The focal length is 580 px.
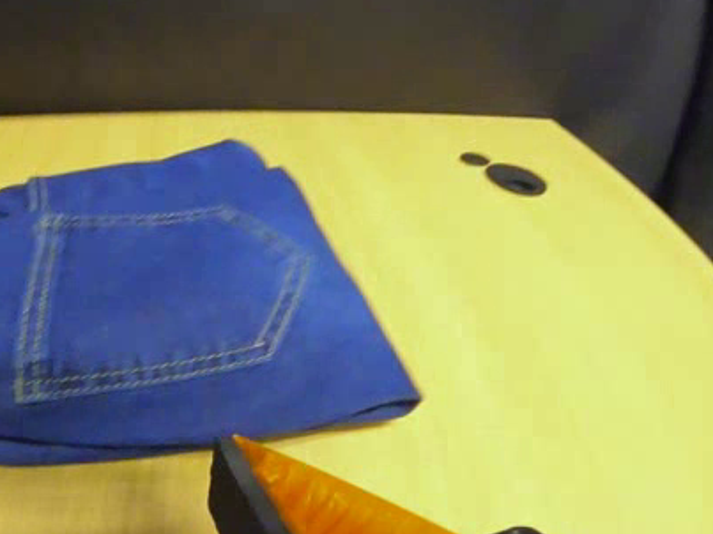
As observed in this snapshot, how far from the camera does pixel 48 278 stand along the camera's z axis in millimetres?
211

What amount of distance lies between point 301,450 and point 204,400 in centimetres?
4.9

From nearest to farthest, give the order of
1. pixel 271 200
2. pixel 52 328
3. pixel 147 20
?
pixel 52 328 → pixel 271 200 → pixel 147 20

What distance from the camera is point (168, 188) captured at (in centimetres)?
28.9

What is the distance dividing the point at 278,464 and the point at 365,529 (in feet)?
0.125

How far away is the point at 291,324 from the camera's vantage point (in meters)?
0.229

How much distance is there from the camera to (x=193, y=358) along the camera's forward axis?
0.210 m

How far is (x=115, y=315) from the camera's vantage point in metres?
0.209

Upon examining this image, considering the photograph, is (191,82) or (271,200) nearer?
(271,200)

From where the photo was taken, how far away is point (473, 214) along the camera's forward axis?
40.1 centimetres

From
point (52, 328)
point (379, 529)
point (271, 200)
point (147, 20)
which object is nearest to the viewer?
point (379, 529)

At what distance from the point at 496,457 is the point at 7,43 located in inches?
18.37

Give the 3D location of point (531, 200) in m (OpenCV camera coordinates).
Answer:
(0.145, -0.051, 0.436)

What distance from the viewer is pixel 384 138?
481mm

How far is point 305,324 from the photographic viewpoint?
0.231 m

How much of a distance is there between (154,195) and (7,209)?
0.089 m

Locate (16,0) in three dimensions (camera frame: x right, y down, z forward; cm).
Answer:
(-24.1, -23.9, 33.2)

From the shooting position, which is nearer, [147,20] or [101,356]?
[101,356]

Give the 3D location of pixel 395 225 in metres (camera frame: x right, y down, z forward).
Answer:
(0.026, -0.029, 0.371)

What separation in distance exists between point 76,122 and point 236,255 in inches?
11.11

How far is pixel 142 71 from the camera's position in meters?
0.423

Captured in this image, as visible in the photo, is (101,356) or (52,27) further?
(52,27)

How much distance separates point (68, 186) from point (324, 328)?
0.176 metres
